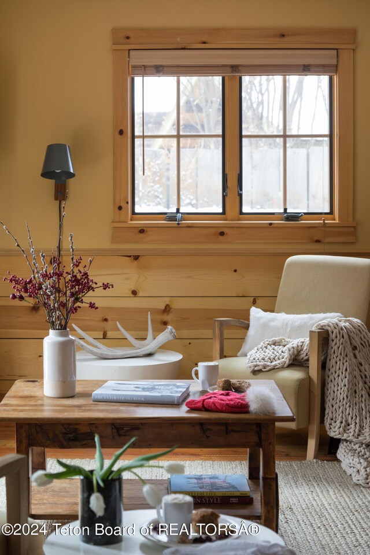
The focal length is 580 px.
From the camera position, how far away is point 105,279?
367cm

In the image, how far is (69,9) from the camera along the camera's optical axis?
362cm

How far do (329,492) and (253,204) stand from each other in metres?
1.95

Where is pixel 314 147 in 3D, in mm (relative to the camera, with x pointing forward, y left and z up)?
(3719, -829, 837)

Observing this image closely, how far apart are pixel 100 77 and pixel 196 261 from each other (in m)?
1.30

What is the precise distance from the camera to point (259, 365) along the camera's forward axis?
2.71m

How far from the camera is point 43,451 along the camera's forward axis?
215 cm

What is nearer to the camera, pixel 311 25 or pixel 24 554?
pixel 24 554

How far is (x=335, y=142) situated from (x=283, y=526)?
246 centimetres

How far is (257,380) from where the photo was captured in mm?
2363

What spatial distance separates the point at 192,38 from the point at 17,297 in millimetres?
2305

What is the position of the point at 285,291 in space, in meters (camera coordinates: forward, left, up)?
(3.26, -0.57, -0.08)

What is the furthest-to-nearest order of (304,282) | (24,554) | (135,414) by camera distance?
(304,282) → (135,414) → (24,554)

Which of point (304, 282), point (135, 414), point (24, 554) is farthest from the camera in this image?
point (304, 282)

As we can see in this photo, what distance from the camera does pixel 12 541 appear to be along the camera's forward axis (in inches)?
48.9

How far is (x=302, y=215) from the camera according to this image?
3.69m

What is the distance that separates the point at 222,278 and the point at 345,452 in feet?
4.65

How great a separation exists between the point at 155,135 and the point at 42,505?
2502 millimetres

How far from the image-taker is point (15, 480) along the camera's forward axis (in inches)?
49.5

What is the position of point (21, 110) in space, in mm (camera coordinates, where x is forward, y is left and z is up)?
(3637, 1029, 1047)

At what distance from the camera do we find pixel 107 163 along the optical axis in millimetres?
3641

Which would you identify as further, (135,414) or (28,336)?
(28,336)
